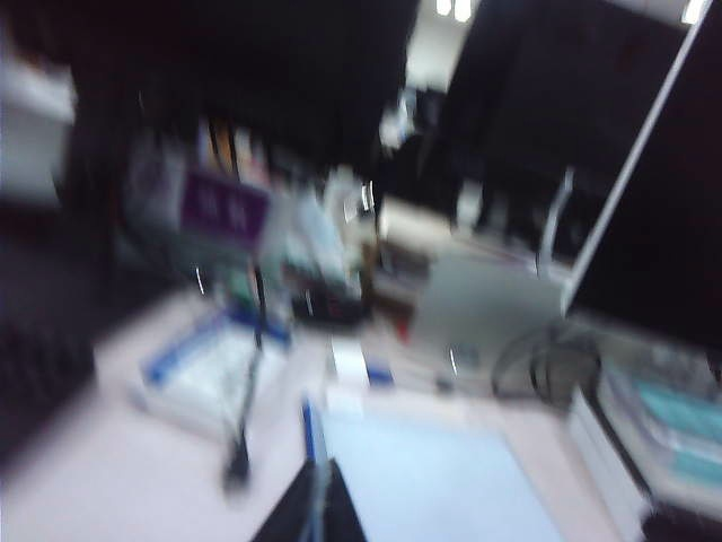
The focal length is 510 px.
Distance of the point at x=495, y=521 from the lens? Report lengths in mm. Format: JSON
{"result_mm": 470}
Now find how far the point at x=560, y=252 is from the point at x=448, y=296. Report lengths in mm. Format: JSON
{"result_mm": 240}
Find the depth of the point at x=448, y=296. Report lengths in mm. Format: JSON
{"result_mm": 705}
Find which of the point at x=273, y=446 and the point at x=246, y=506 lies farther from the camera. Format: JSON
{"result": "point at x=273, y=446"}
